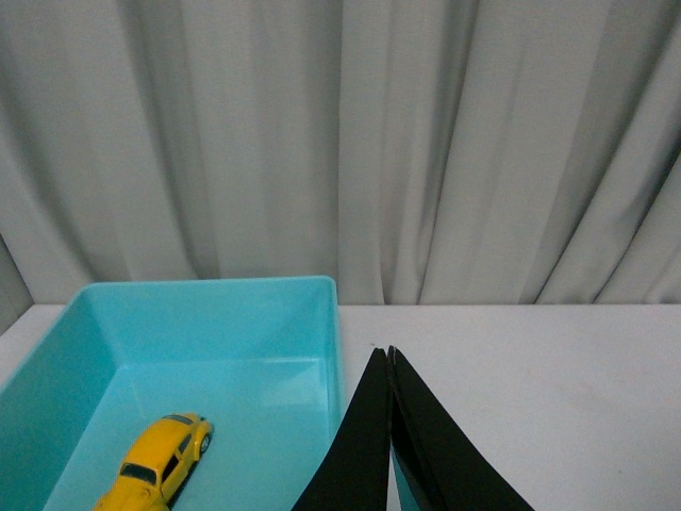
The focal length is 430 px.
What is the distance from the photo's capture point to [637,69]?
15.92 inches

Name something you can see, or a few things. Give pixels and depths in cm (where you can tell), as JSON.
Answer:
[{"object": "turquoise bin", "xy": [266, 318]}, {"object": "yellow beetle toy", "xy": [156, 461], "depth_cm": 31.0}]

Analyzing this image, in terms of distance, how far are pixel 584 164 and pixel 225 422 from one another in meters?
0.454

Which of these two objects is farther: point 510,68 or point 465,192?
point 465,192

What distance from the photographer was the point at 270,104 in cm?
40.0

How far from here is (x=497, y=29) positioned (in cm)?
35.8

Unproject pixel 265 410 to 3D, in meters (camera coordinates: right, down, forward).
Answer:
(-0.071, 0.142, 0.406)

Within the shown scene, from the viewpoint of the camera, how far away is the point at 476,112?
39.8cm

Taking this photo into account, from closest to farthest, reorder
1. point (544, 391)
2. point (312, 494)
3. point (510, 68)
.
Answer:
point (312, 494) → point (510, 68) → point (544, 391)

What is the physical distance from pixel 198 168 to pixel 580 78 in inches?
14.84

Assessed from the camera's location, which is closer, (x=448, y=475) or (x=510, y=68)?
(x=448, y=475)

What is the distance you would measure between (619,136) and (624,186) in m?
0.053

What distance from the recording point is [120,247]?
0.489 meters

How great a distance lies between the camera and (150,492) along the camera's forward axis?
0.988 ft

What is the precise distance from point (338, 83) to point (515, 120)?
172 mm

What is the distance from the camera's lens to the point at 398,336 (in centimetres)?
49.9

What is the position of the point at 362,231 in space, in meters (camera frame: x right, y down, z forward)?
(0.024, -0.033, 0.468)

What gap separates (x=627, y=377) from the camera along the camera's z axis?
0.458 m
